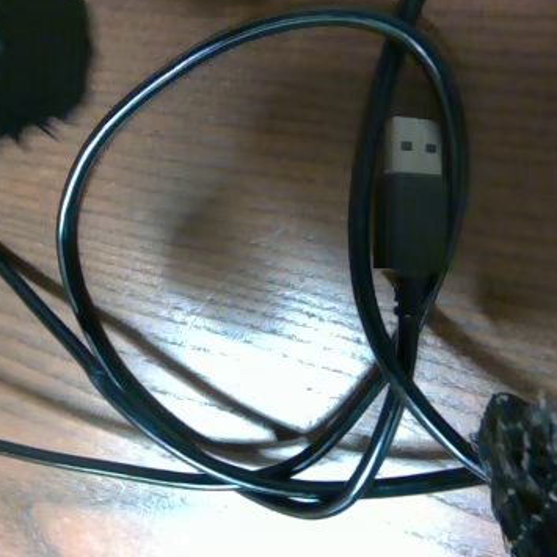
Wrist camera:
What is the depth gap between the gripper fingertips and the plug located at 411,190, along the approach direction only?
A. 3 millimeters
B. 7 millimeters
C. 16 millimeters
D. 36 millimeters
D. 36 millimeters
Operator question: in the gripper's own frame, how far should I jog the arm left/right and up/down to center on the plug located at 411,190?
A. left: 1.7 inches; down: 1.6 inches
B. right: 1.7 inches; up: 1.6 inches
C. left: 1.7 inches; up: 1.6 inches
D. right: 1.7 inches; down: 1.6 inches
B. right: 1.7 inches; up: 1.6 inches
